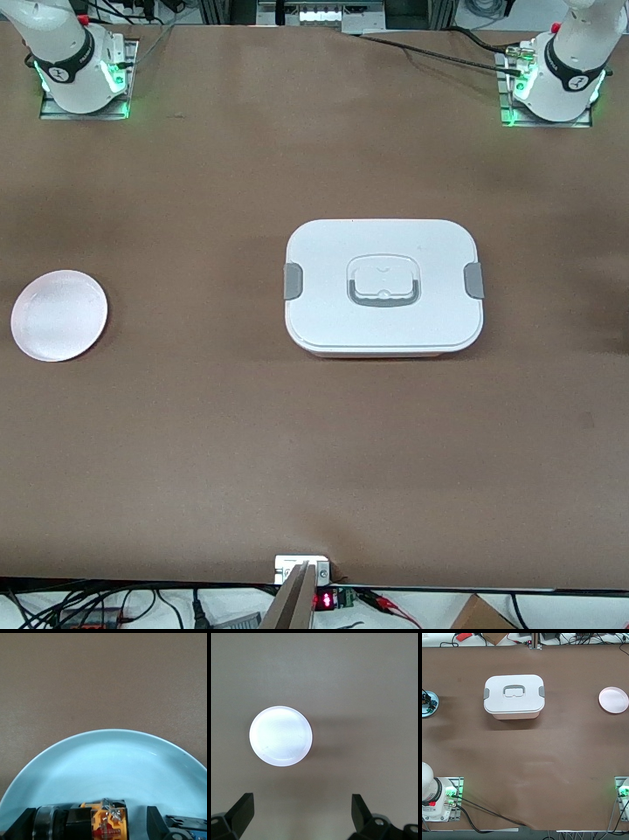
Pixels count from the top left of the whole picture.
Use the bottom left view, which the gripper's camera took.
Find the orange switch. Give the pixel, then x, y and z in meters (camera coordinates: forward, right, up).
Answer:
(93, 831), at (0.128, -0.007, -0.065)

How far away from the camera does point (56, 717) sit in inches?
6.58

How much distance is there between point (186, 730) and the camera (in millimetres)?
160

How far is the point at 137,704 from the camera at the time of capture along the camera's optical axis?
16.4 centimetres

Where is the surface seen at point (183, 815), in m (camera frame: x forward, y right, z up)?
(0.149, 0.064, -0.063)

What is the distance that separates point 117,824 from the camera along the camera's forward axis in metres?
0.129

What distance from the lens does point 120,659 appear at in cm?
16.9

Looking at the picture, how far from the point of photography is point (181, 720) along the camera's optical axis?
0.161 meters

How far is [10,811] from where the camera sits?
146 mm

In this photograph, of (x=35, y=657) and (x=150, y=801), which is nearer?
(x=150, y=801)

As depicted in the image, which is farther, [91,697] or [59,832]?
[91,697]

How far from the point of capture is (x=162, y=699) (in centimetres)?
16.3

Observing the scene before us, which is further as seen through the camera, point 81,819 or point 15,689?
point 15,689

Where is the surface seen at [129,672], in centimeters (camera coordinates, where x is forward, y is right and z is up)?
(16.7, 2.3, 5.6)

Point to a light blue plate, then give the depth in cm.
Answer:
(113, 762), 15.7 cm

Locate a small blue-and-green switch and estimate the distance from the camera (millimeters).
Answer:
(192, 825), 131 millimeters

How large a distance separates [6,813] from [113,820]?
0.082m

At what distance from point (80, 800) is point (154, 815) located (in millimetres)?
59

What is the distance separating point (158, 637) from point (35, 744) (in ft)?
0.471
